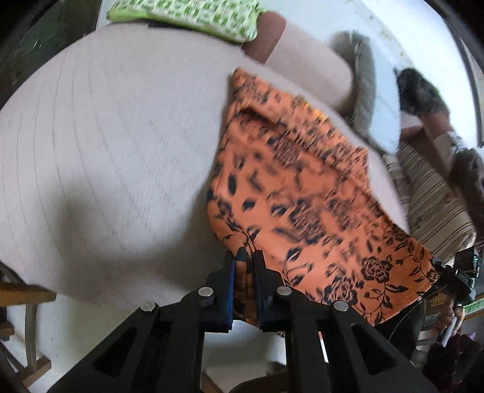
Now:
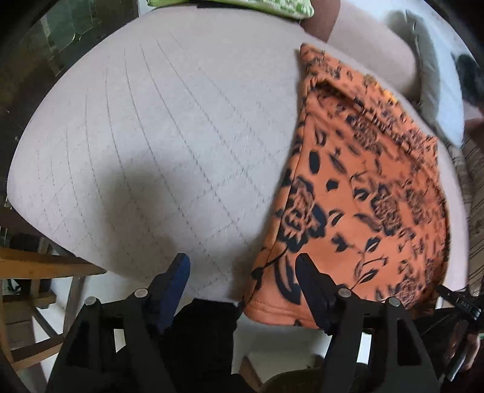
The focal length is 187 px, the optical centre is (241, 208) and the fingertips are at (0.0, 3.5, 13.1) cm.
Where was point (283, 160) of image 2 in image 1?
[202, 185]
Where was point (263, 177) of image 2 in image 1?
[184, 201]
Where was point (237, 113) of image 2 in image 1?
[164, 141]
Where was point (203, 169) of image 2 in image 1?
[132, 196]
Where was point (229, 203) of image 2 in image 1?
[154, 227]
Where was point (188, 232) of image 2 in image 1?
[122, 253]
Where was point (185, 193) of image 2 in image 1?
[117, 218]
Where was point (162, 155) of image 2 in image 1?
[96, 179]
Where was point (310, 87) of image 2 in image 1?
[234, 114]
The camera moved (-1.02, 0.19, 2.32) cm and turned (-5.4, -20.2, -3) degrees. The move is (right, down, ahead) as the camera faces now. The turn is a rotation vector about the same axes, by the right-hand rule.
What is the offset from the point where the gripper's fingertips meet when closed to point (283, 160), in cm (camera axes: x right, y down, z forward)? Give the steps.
Same point in image 1: (202, 185)
Lens distortion: too large to triangulate
Estimated depth ≈ 17.9 cm
Right of the camera ≈ 4.2 cm
Down from the camera ≈ -4.8 cm
Offset = (right, down, depth) - fingertips = (4.2, -4.8, 17.9) - (0.0, 3.5, 13.1) = (4.2, -8.3, 4.8) cm
Would the fingertips close on that exact spot? no
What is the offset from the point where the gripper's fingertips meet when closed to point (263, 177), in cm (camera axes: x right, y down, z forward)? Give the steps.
Same point in image 1: (184, 201)
Lens distortion: too large to triangulate
Estimated depth ≈ 17.0 cm
Right of the camera = (x - centre x) * depth / focal length = (263 - 241) * 17.0 / 187 = 2.0 cm
Down from the camera = (y - centre y) * depth / focal length = (177 - 208) * 17.0 / 187 = -2.8 cm
Offset = (right, down, depth) - fingertips = (2.0, -2.8, 17.0) - (0.0, 3.5, 13.1) = (2.0, -6.3, 3.9) cm
Would the fingertips close on that exact spot? no
